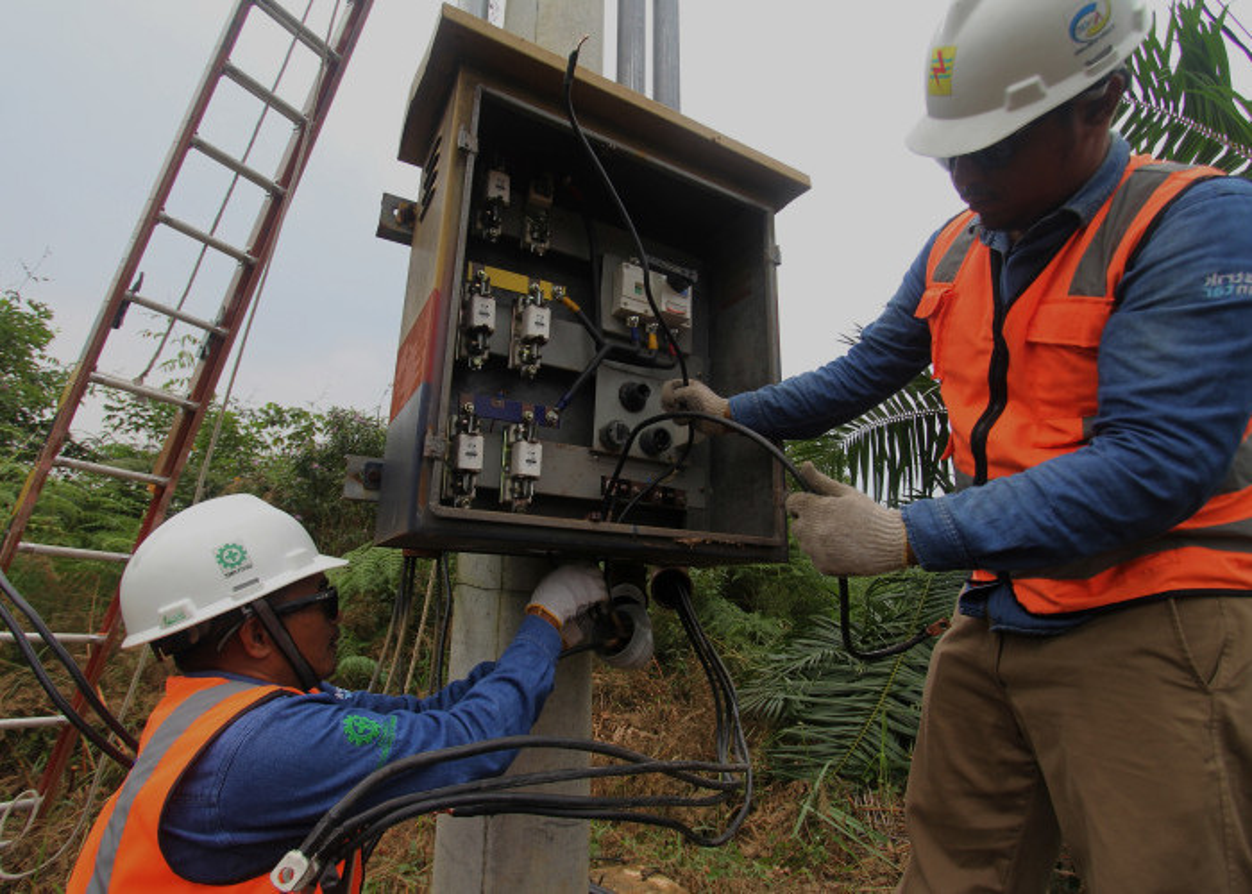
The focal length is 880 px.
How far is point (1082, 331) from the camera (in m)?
1.03
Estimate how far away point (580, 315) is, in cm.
164.7
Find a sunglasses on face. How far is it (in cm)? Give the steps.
Pixel: (993, 152)
Endpoints: (947, 170), (1045, 117)
Span in the image = sqrt((1045 - 947)**2 + (170 - 117)**2) = 111 px
Real span ~ 13.6 cm
Distance from the camera = focal length * real span / span in the image = 880 * 13.6 / 111 = 107.8 cm
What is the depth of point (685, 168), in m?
1.58
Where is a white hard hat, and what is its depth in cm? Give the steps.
Pixel: (213, 565)
Endpoints: (122, 603), (303, 528)
Span in the image = sqrt((303 - 122)**2 + (603 - 528)**2) = 196 px
Real span ~ 26.2 cm
Distance from the camera = focal length * real span / span in the image = 880 * 26.2 / 196 = 117.6 cm
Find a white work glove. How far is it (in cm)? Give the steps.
Pixel: (846, 528)
Endpoints: (789, 496), (909, 564)
Span in the image = sqrt((909 - 789)**2 + (564 - 496)**2) = 138 px
Real span ~ 17.7 cm
Distance from the camera = focal length * real span / span in the image = 880 * 17.7 / 138 = 112.9 cm
